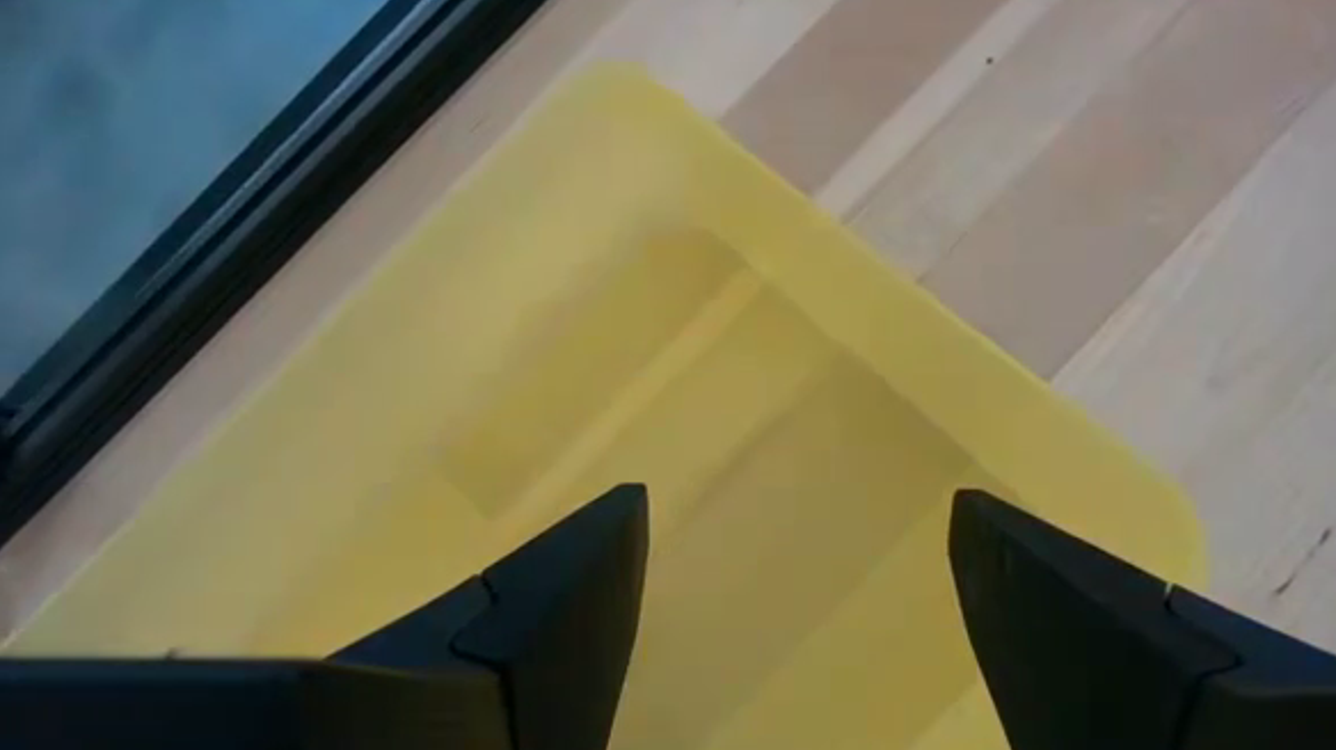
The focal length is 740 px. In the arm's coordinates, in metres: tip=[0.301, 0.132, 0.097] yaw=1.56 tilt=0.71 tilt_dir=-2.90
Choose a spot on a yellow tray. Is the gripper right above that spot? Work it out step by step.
Yellow tray: at (625, 325)
Where the gripper would land: (844, 577)
Gap right in the picture ≈ -0.068 m
Gap up in the picture ≈ 0.082 m
Picture right, in the arm's axes = (cos(yaw), sin(yaw)) = (cos(1.56), sin(1.56)) = (0.011, 1.000)
Picture up, in the arm's axes = (-sin(yaw), cos(yaw)) = (-1.000, 0.011)
Move = gap right * picture right + gap up * picture up = -0.068 * (0.011, 1.000) + 0.082 * (-1.000, 0.011) = (-0.083, -0.067) m
Target = tip + move = (0.301, 0.132) + (-0.083, -0.067) = (0.218, 0.065) m
Distance to move = sqrt((-0.083)^2 + (-0.067)^2) = 0.107 m
Lined up (within 0.02 m)? 0.107 >= 0.02, so no
